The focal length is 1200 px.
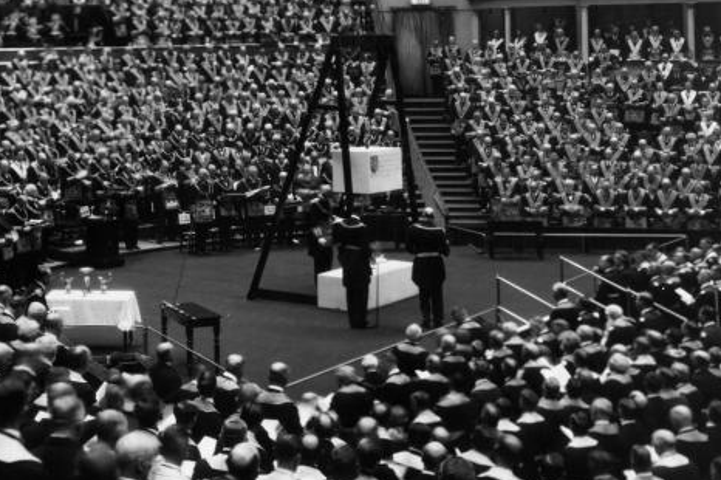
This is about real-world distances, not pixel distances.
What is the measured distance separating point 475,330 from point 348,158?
7.53m

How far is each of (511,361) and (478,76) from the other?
21294 millimetres

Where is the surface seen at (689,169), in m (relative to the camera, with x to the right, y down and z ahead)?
(7.12, -1.54, 26.62)

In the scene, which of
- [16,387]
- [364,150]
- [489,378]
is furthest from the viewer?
[364,150]

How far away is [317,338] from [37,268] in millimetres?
4787

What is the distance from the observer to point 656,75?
102 ft

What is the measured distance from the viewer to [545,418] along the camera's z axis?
28.6ft

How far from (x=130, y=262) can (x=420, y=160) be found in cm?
901

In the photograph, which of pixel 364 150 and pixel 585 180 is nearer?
pixel 364 150

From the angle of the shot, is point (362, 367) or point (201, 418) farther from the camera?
point (362, 367)

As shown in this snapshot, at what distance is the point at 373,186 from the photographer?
64.4ft

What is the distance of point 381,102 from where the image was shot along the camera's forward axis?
29915mm

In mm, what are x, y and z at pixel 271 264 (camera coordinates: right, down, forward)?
(-1784, 479, 24002)

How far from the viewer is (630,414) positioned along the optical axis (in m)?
9.43

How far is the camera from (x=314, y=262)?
21.8 meters

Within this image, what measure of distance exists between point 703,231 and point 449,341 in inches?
625

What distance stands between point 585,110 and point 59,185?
13.2 m

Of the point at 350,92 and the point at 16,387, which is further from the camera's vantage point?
the point at 350,92

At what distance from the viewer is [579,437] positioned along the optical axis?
336 inches

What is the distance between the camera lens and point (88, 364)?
1027 centimetres

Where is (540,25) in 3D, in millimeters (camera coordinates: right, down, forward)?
(5496, -6561, 37045)

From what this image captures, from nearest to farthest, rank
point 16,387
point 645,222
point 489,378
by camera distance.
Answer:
point 16,387 < point 489,378 < point 645,222

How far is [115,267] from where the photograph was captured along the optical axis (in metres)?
22.9
